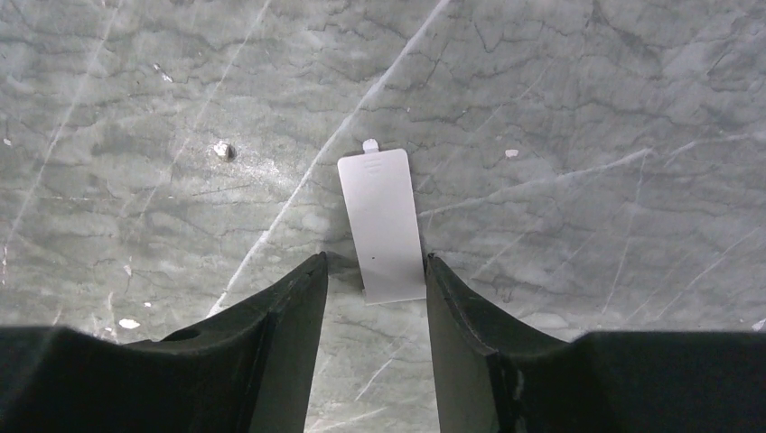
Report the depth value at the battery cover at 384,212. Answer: approximately 14.2 centimeters
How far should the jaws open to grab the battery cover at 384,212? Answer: approximately 2.4 centimeters
